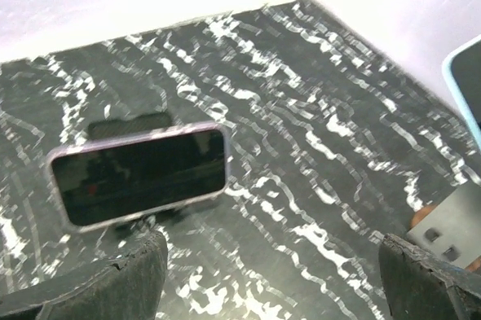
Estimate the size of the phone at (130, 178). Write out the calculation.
True span ≈ 14.9 cm
Edges: (53, 192), (228, 161)
Span in the image = √((228 - 53)² + (192 - 161)²) = 178 px
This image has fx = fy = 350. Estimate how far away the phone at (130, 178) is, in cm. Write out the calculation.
Distance = focal length · true span / span in the image = 350 · 14.9 / 178 = 29.3 cm
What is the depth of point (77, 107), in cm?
40.5
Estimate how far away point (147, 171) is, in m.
0.31
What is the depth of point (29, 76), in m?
0.41
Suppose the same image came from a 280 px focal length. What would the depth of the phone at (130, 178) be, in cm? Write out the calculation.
Distance = focal length · true span / span in the image = 280 · 14.9 / 178 = 23.4 cm
